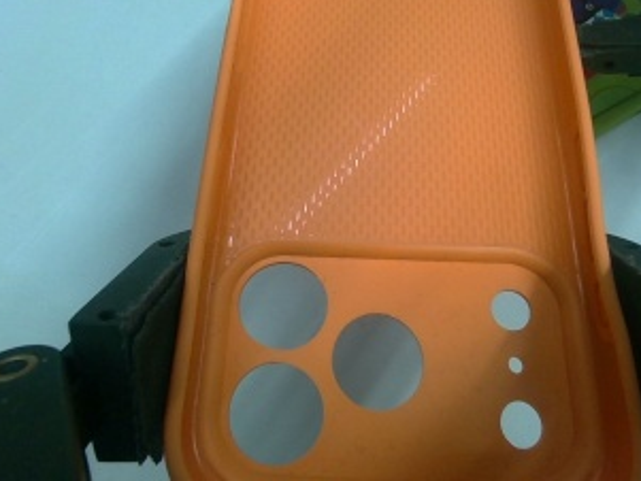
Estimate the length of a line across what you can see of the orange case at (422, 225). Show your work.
True span ≈ 6.9 cm
Endpoints: (194, 225), (603, 225)
Span in pixels = 603 - 194 = 409 px
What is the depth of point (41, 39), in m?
0.187
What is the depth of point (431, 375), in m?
0.073
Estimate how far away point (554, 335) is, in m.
0.076
